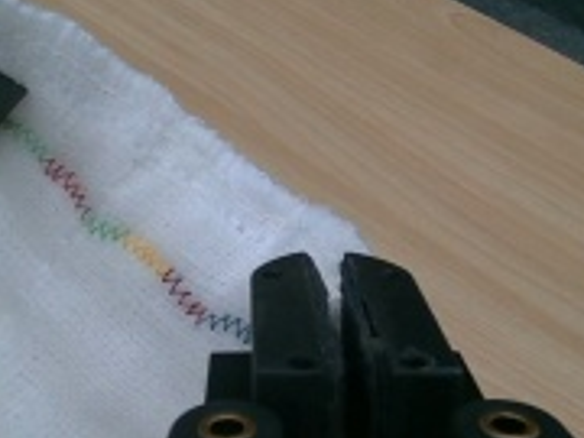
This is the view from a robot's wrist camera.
Q1. Depth to the spot at pixel (x=14, y=410), please. (Unit: centimetres) No need to be exact.
A1. The spot at pixel (x=14, y=410) appears at a camera distance of 11 centimeters.

Q2. Depth to the spot at pixel (x=488, y=183), please. (Unit: centimetres) No need to be exact.
A2. The spot at pixel (x=488, y=183) appears at a camera distance of 28 centimeters.

Q3. Depth to the spot at pixel (x=66, y=170), please. (Unit: centimetres) No need to be exact.
A3. The spot at pixel (x=66, y=170) appears at a camera distance of 13 centimeters.

Q4. Depth to the spot at pixel (x=89, y=170), please. (Unit: centimetres) No need to be exact.
A4. The spot at pixel (x=89, y=170) appears at a camera distance of 13 centimeters.

